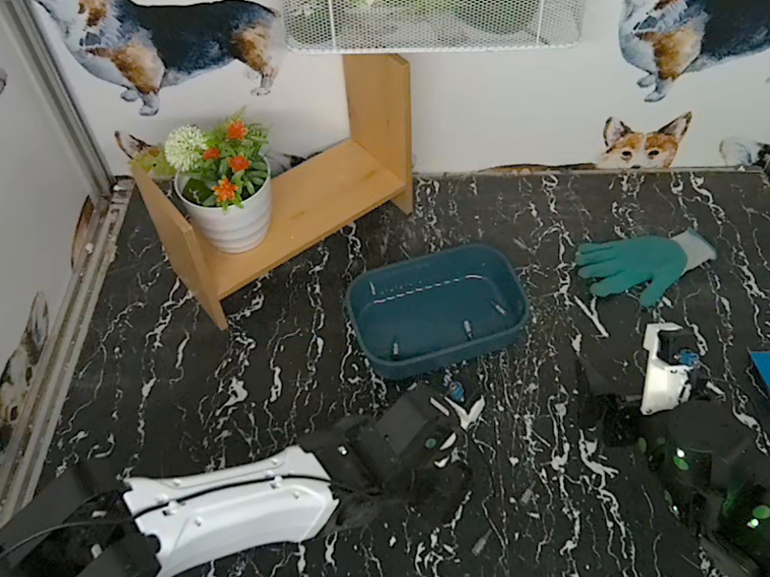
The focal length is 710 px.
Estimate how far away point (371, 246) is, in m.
1.15
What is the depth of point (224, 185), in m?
0.94
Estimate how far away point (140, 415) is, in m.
0.96
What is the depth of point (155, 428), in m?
0.95
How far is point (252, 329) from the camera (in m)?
1.05
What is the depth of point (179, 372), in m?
1.01
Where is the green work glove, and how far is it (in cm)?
(657, 263), 110.4 cm
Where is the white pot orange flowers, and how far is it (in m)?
(222, 182), 0.943 m
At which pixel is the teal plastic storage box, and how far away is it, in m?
(409, 313), 1.076 m
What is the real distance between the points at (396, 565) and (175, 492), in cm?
42.0
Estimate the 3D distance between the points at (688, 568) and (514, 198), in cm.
61.3
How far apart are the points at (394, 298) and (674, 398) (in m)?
0.47
